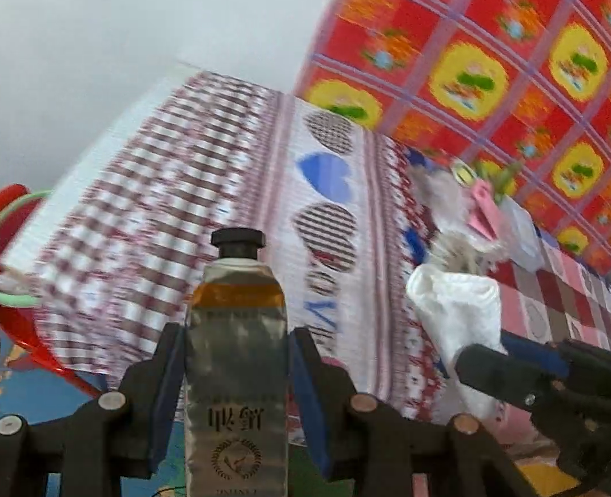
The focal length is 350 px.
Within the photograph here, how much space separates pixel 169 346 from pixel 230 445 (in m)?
0.040

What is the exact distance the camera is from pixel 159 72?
0.461 m

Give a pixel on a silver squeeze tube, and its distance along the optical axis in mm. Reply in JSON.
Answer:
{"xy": [237, 392], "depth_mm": 106}

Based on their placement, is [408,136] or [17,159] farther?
[17,159]

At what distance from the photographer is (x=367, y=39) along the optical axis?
39.2 centimetres

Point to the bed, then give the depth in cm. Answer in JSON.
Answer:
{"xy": [226, 175], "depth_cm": 36.3}

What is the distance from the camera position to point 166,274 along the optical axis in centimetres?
27.2

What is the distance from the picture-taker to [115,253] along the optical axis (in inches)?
10.37

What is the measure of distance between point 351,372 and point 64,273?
0.256m

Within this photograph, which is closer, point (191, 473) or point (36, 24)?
point (191, 473)

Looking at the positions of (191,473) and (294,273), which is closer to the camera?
(191,473)

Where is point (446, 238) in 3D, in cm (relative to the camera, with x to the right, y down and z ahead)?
(17.4, -1.1, 40.5)

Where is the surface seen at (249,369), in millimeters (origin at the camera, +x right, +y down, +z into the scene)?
(-17, 40, 109)

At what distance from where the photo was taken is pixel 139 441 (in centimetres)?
6.3

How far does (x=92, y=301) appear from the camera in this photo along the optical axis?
233mm

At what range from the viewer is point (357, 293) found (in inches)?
13.43

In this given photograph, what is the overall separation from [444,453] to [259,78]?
19.48 inches

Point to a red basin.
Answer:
(12, 229)

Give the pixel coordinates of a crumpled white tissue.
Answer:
(454, 312)

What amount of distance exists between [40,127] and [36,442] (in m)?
0.773

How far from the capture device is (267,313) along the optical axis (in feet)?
0.378
